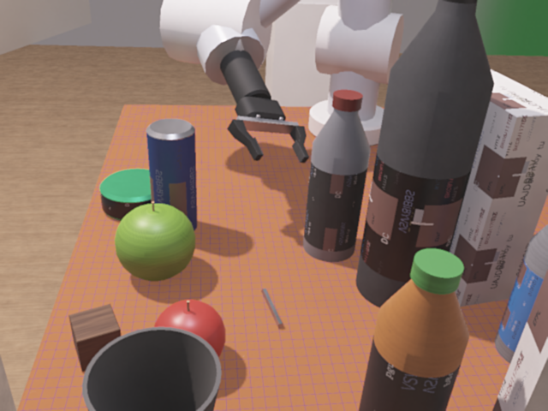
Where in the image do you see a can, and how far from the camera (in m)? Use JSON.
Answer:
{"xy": [125, 192], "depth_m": 0.659}

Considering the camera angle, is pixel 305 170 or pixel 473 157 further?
pixel 305 170

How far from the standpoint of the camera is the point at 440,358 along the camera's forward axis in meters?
0.337

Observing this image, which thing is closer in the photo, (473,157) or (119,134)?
(473,157)

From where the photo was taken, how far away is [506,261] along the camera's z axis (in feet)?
1.783

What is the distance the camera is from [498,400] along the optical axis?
15.37 inches

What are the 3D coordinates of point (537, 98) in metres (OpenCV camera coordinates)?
(0.243, -0.099, 0.497)

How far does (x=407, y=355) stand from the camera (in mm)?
341

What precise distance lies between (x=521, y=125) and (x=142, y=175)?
17.76 inches

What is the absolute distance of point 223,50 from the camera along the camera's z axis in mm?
682

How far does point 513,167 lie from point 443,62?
0.123 m

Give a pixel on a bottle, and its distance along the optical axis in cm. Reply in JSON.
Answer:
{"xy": [336, 181], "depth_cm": 56.4}

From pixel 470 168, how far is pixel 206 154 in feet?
1.501

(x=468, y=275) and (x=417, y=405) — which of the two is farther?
(x=468, y=275)

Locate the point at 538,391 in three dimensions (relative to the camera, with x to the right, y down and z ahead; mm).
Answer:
(164, 116, 335)

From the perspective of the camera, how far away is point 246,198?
73.1 centimetres

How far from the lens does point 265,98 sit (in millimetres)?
665

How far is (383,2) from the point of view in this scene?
0.803 meters

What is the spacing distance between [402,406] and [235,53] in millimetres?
477
